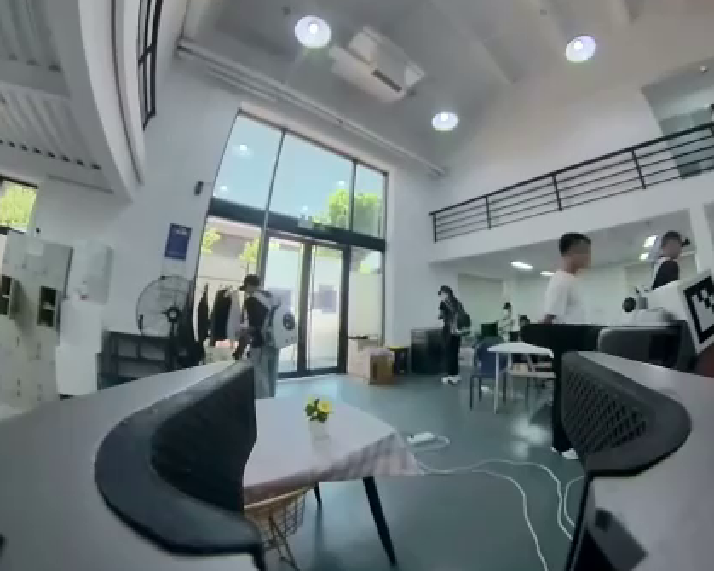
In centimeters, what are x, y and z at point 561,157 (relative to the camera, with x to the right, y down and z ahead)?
(387.6, -236.3, 356.1)

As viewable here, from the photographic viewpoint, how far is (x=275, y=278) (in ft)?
15.197

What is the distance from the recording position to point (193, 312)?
3516 millimetres

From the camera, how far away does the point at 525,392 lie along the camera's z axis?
3000mm

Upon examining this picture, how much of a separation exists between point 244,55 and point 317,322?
5.160 m

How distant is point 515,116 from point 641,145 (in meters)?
2.860

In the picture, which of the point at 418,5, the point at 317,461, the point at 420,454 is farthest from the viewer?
the point at 418,5

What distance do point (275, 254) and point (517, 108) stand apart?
6.115m

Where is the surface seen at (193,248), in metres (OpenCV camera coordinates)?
(-2.417, -0.465, 3.620)

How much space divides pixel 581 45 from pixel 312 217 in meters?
5.856

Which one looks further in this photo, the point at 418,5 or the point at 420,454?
the point at 418,5

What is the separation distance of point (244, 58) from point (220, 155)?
6.190 ft

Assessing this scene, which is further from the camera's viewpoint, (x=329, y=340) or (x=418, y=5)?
(x=329, y=340)

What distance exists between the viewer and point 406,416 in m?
3.003

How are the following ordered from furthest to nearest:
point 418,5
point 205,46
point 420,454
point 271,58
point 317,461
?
1. point 271,58
2. point 205,46
3. point 418,5
4. point 420,454
5. point 317,461

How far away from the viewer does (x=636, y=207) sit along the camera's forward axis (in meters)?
2.550

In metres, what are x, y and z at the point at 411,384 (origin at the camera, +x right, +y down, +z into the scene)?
(0.901, 1.758, 4.455)

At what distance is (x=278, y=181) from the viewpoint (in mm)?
4576

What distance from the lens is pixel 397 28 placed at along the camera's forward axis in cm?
310.9

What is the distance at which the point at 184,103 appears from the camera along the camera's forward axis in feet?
10.890

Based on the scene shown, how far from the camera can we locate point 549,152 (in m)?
3.746

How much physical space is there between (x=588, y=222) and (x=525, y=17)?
3.918 meters

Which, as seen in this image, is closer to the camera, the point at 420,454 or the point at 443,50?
the point at 420,454
